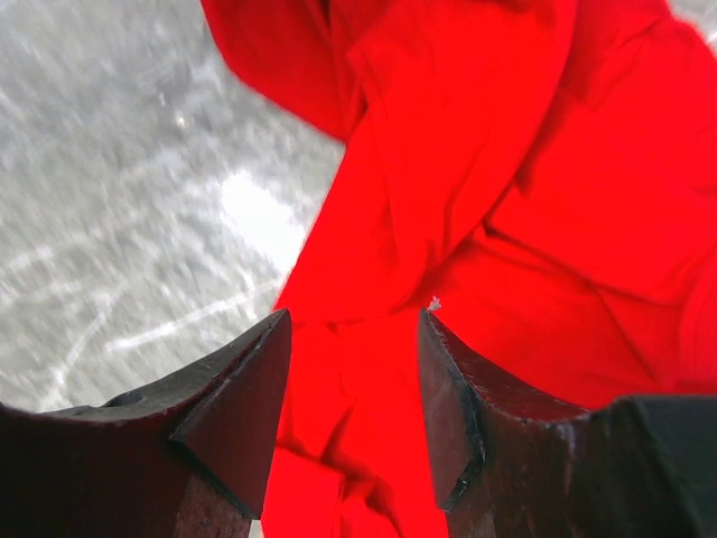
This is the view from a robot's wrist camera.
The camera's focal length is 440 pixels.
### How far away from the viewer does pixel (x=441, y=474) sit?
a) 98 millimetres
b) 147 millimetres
a) 98 millimetres

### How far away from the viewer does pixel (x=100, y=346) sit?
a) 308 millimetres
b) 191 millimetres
a) 308 millimetres

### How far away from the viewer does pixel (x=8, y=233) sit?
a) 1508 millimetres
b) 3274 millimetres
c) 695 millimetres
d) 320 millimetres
d) 320 millimetres

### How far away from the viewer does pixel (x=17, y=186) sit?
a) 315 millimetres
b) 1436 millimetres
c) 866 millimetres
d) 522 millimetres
a) 315 millimetres

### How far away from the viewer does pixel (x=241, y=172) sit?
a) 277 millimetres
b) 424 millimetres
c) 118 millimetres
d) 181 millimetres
a) 277 millimetres

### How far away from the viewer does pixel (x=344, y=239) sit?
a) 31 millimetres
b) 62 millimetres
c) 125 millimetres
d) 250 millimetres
d) 250 millimetres

